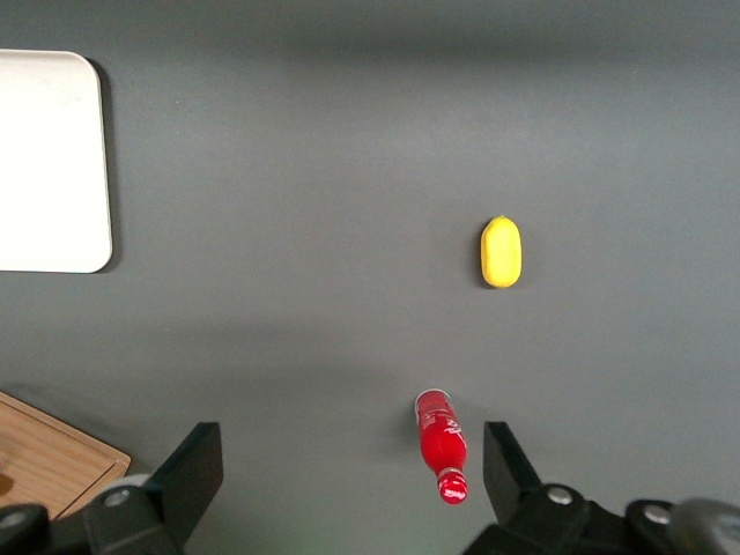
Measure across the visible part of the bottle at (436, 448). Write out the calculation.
True span ≈ 4.8 cm
Opposite edges: (421, 452), (463, 441)
Span in the image = √((463 − 421)² + (452 − 441)²) = 43 px
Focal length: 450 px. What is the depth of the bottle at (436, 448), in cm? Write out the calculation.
Distance = focal length × true span ÷ span in the image = 450 × 4.8 ÷ 43 = 50.2 cm
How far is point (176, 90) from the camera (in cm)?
54.1
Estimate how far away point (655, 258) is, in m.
0.580
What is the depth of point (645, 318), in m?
0.594
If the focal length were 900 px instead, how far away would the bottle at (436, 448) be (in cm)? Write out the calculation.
Distance = focal length × true span ÷ span in the image = 900 × 4.8 ÷ 43 = 100.5 cm
